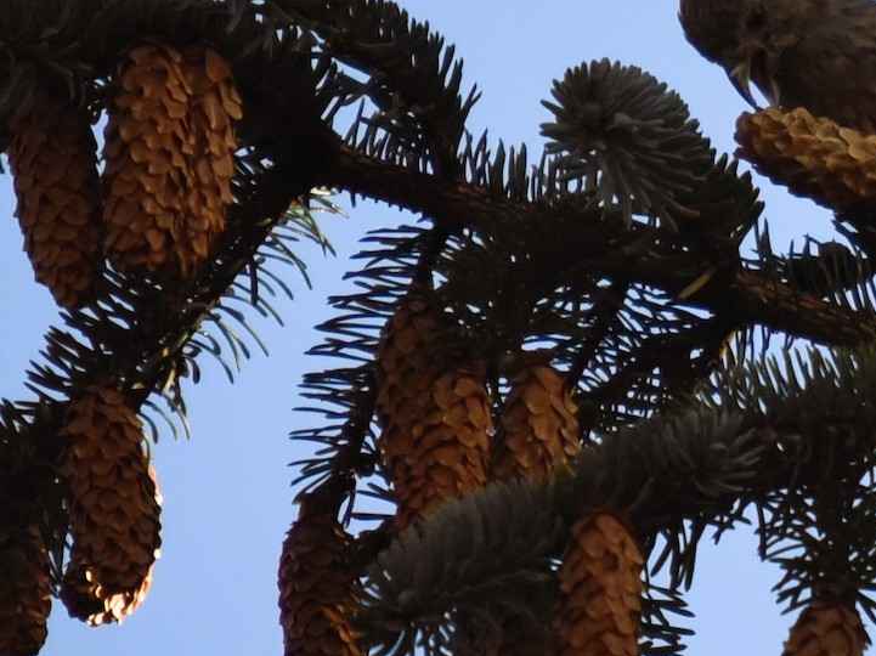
The distance from the camera to the pine cone at x=840, y=164 is 0.743 meters.
Straight-line distance, the pine cone at x=840, y=164 to the brown pine cone at x=107, y=507: 0.236 meters.
The cone on branch tip at x=169, y=160 lies at roughly 0.649 meters from the camera.
The cone on branch tip at x=169, y=160 lies at a distance from the spot at pixel x=10, y=576 of about 0.127 meters.
The z-distance from the camera to the spot at pixel x=490, y=174 is 0.739 meters.
In this image, the depth of the brown pine cone at x=107, y=507 is roughly 0.669 meters.
The spot at pixel x=67, y=267 sits 0.649 meters from the camera.
Straight-line distance, the spot at pixel x=490, y=174 to the spot at pixel x=256, y=94: 0.076 meters.
